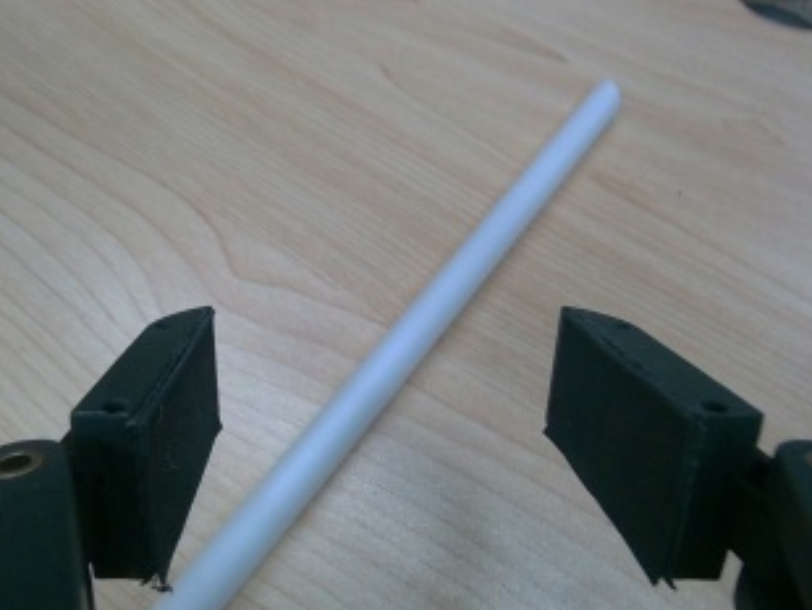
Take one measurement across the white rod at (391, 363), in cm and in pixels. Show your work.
True span ≈ 1.1 cm
Edge pixels: (375, 349), (407, 376)
Apparent span = sqrt((407 - 375)^2 + (376 - 349)^2) = 42 px
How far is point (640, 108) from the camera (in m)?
0.214
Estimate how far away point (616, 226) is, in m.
0.185
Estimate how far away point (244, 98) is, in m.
0.217
